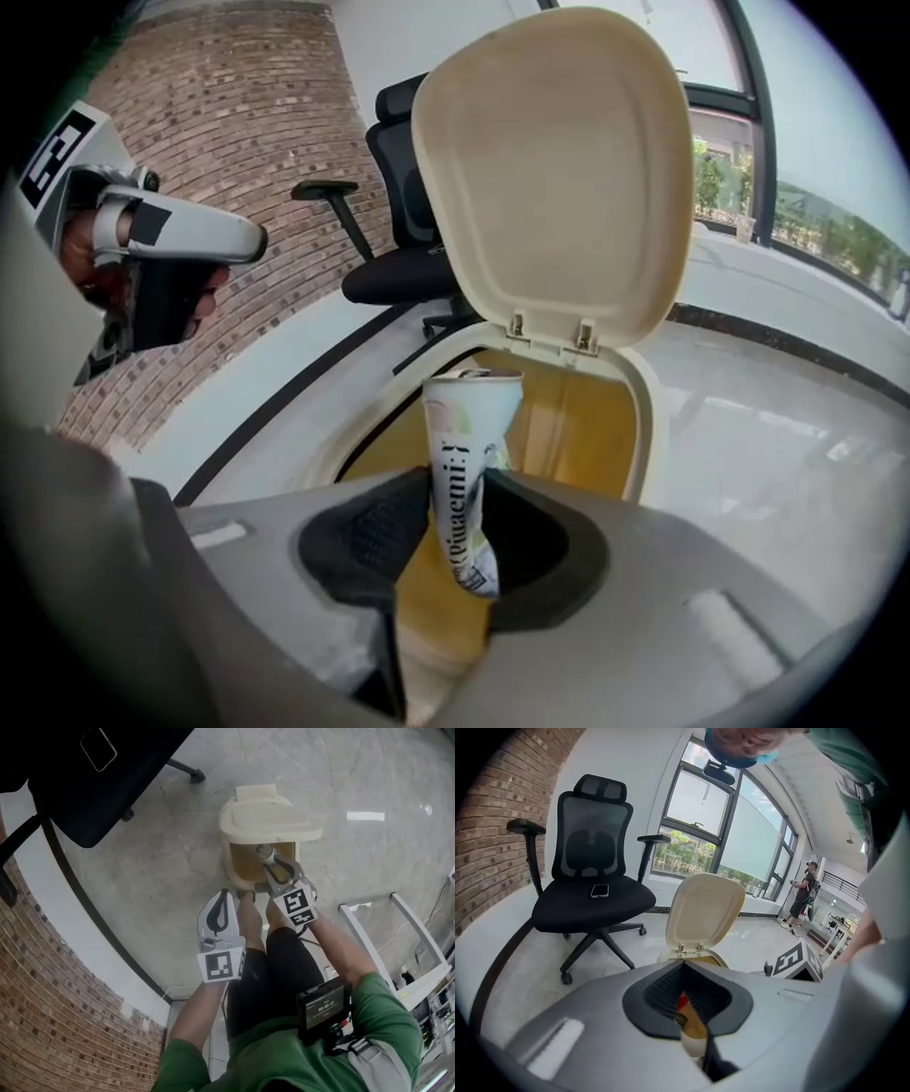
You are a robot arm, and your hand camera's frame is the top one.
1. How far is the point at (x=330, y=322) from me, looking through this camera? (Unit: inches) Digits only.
42
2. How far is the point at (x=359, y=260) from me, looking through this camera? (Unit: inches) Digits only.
44
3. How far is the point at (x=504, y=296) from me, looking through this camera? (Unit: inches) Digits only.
8
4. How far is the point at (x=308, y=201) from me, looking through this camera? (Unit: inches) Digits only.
32
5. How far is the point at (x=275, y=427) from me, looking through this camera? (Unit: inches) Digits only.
32
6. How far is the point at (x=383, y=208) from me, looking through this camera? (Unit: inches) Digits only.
45
